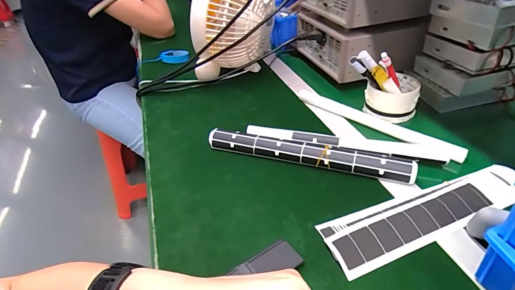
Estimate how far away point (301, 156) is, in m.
0.45
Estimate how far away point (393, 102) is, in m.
0.55
